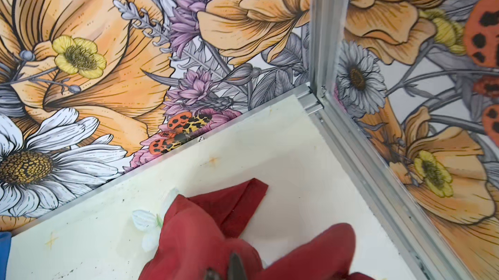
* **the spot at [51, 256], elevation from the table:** 0.0 in
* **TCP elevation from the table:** 12.0 in
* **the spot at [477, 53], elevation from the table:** 8.1 in
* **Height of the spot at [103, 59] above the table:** 9.0 in
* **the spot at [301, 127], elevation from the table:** 0.0 in
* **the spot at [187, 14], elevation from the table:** 9.0 in
